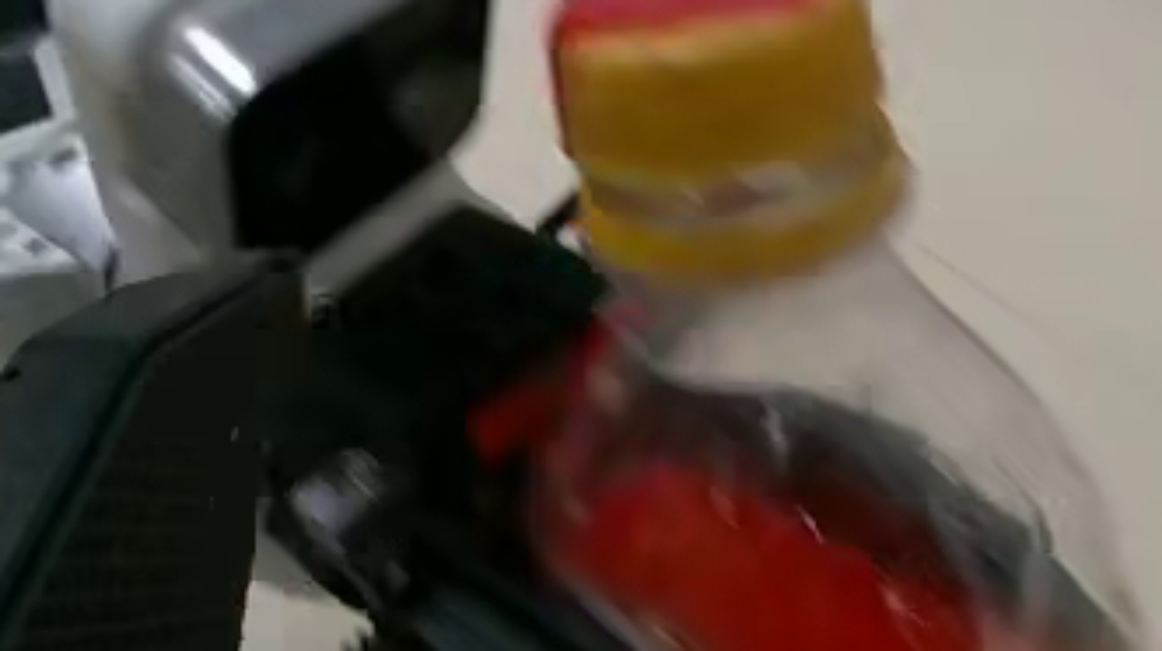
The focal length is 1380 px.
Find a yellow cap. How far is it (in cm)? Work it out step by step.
Position in the image: (729, 141)
Endpoints: (568, 148), (879, 79)
Apparent size = √((879 - 568)² + (148 - 79)²) = 319 px
Real size ≈ 2.9 cm
Depth = focal length × real size / apparent size = 1380 × 2.9 / 319 = 12.5 cm
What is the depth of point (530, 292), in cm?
19.0
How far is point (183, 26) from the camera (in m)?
0.152
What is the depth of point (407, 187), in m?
0.190
